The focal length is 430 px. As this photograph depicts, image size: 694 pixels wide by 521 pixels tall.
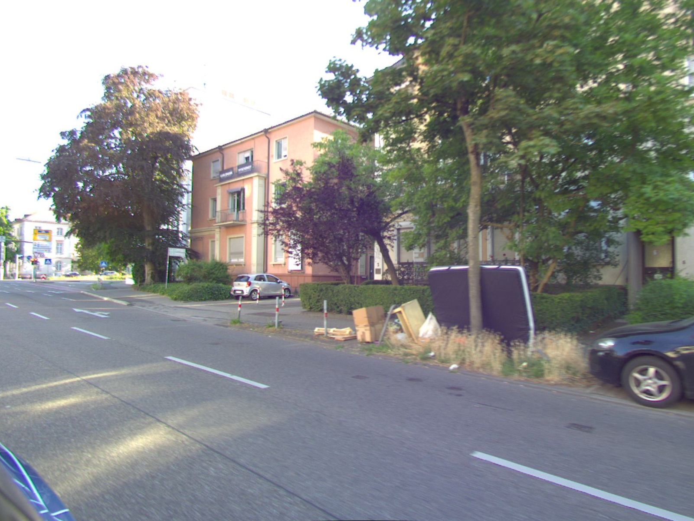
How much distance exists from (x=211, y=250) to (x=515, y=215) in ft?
97.9

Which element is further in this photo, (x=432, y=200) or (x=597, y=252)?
(x=597, y=252)

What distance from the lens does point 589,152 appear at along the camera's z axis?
335 inches

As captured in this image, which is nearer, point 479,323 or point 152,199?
point 479,323

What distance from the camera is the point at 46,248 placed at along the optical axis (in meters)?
61.4

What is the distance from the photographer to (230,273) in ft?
107

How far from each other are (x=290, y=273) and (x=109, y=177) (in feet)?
52.3

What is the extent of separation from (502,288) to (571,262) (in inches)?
248

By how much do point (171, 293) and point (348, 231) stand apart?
55.8ft

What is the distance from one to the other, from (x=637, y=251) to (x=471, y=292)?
10.3 metres

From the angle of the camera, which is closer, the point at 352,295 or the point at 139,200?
the point at 352,295

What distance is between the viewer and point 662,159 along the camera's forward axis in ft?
31.8

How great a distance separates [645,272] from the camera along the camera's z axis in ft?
49.2

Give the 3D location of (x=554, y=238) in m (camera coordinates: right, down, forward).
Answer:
(4.88, -0.51, 9.93)

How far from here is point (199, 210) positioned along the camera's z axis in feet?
124

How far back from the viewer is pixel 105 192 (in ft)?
97.9

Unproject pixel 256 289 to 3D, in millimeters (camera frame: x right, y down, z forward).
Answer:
(-5046, 1557, 24430)

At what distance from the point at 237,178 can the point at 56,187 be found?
11475mm

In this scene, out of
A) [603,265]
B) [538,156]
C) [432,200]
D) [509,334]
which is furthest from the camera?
[603,265]

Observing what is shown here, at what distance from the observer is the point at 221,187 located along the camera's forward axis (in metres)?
33.8

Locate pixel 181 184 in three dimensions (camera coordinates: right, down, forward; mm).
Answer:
(-14984, -6748, 40239)

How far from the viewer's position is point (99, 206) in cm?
3085

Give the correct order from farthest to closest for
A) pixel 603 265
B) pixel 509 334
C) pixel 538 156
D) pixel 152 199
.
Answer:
1. pixel 152 199
2. pixel 603 265
3. pixel 509 334
4. pixel 538 156
